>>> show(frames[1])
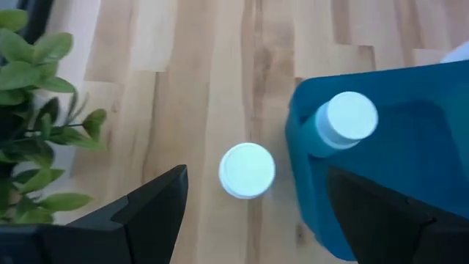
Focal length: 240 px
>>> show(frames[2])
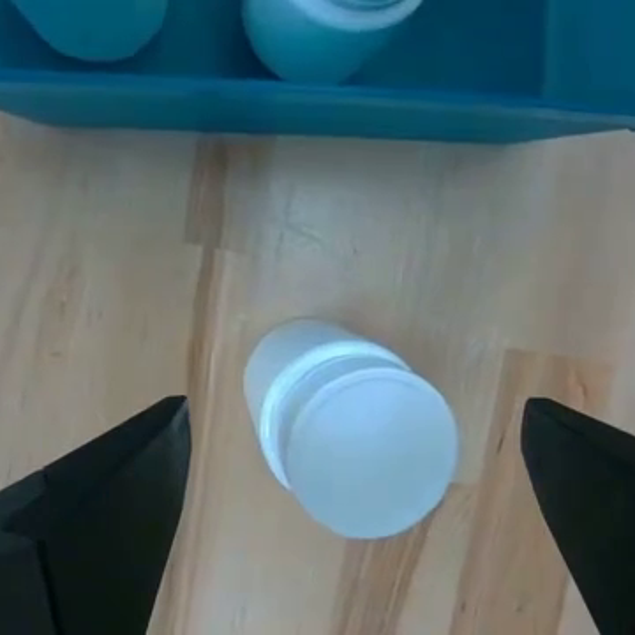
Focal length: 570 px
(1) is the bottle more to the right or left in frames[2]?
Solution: Left.
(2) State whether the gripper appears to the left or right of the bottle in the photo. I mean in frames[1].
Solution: Left.
